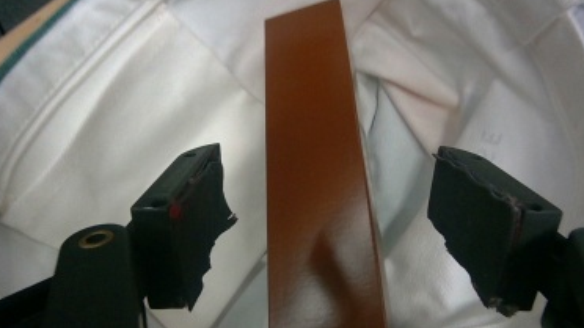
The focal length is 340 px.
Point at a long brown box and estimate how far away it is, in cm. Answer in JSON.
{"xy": [327, 311], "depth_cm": 13.6}
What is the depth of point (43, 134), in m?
0.179
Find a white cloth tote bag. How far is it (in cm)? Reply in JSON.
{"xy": [134, 87], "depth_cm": 20.7}
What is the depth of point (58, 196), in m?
0.180
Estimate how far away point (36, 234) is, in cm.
17.7
